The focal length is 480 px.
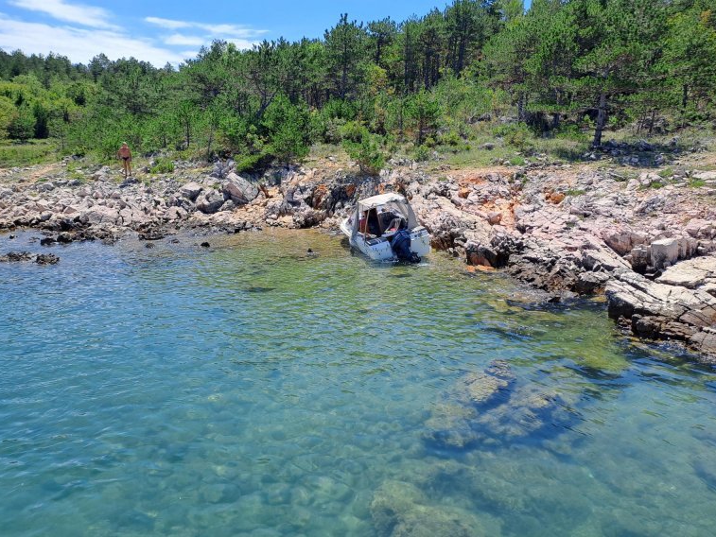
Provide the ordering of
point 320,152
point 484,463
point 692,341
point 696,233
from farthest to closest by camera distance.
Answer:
point 320,152, point 696,233, point 692,341, point 484,463

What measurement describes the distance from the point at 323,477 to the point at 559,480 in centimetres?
443

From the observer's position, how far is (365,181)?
39029 millimetres

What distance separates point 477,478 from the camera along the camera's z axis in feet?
29.9

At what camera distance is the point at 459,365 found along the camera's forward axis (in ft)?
45.6

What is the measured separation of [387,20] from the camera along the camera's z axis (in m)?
75.7

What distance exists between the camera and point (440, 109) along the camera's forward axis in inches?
1778

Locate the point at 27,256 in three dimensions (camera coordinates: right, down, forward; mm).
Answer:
(-18179, -652, 26742)

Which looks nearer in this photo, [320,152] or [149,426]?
[149,426]

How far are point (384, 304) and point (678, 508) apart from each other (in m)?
12.3

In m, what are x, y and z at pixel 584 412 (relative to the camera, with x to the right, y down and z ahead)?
(5.33, 3.40, 11.41)

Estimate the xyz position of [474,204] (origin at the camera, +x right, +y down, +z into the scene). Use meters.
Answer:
(7.64, -4.19, 31.77)

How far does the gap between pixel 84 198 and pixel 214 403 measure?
3662cm

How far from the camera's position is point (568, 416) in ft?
36.9

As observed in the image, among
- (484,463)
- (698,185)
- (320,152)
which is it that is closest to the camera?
(484,463)

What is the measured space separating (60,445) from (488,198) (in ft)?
91.2

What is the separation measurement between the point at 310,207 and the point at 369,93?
29.0 metres

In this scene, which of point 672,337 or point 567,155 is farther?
point 567,155

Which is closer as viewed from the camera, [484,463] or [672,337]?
[484,463]

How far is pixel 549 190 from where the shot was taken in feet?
102

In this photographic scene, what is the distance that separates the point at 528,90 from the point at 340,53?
24.9 meters

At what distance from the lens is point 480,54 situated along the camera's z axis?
74.3 m

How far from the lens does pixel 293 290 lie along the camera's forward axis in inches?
842
